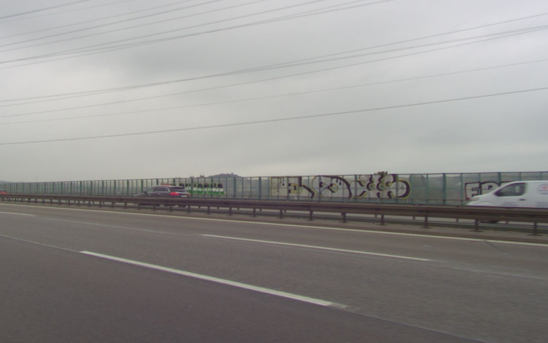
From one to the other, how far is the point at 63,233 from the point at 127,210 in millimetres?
10224

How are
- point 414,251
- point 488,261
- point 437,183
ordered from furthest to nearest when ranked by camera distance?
point 437,183
point 414,251
point 488,261

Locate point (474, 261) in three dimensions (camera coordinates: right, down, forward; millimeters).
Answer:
(3716, 1643, 8255)

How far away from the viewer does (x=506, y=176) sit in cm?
2999

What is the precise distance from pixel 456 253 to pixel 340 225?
560 cm

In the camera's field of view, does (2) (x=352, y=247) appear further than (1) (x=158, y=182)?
No

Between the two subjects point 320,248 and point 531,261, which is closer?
point 531,261

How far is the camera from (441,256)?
348 inches

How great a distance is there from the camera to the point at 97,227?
14696 millimetres

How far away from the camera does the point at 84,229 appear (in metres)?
14.2

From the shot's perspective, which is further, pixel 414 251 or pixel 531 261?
pixel 414 251

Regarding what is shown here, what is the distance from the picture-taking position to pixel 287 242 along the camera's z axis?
36.0 ft

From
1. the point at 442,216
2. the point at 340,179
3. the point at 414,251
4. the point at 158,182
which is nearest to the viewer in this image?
the point at 414,251

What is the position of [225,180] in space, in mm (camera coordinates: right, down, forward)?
(-5258, 957, 44822)

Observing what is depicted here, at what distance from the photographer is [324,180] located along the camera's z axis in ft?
124

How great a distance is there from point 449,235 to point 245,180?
32.3 metres

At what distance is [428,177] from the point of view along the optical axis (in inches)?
1294

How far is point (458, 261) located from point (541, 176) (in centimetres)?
2440

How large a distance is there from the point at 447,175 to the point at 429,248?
2374cm

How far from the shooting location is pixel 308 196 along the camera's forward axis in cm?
3883

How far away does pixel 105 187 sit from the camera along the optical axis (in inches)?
2336

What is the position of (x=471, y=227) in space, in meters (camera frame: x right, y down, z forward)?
(5.72, 1.59, 12.96)

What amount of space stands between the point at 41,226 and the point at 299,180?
26496 millimetres
